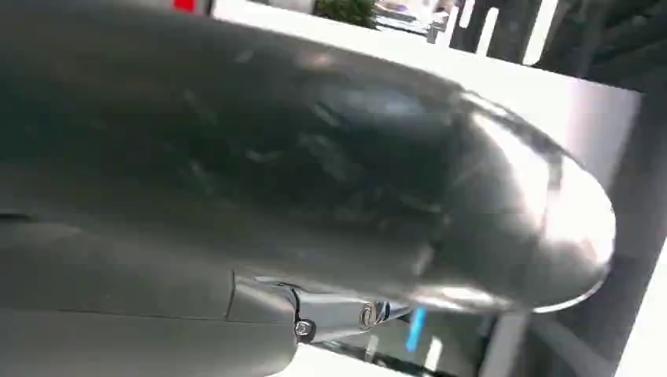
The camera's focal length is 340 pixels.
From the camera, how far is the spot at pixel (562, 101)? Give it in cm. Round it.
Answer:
about 186 centimeters
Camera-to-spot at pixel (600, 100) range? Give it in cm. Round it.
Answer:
about 185 centimeters
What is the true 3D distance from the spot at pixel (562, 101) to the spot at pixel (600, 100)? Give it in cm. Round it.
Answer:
about 20 centimeters
